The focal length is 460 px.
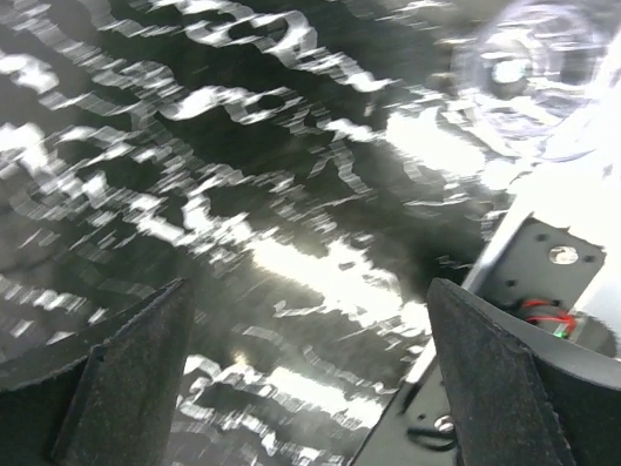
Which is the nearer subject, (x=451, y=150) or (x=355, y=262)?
(x=451, y=150)

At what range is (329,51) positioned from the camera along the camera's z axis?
30.0 centimetres

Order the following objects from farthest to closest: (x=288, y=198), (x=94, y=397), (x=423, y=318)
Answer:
(x=423, y=318)
(x=288, y=198)
(x=94, y=397)

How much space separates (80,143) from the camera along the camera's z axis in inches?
13.10

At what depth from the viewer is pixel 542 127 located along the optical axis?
308 mm

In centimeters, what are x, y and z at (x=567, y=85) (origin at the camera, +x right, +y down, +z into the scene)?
(16.9, -9.7, 29.7)

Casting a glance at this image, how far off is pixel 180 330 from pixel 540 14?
28.8cm

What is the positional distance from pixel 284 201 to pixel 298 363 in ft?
0.47

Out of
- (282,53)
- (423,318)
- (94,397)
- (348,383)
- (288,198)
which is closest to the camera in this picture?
(94,397)

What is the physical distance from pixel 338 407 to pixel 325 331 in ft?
0.26

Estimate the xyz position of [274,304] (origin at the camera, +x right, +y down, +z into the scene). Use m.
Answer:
(-0.029, 0.057, 0.370)

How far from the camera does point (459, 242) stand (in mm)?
341

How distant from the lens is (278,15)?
0.966 ft

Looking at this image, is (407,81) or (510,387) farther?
(407,81)

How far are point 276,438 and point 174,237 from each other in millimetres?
209

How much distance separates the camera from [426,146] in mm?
318

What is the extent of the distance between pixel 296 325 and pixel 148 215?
0.14 metres

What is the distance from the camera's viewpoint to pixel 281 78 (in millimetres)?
308

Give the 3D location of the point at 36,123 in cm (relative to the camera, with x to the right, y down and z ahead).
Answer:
(-19.7, -7.9, 33.0)

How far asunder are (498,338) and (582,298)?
305mm

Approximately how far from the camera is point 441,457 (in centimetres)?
41.1

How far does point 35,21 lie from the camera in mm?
305

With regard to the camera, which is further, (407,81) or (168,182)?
(168,182)
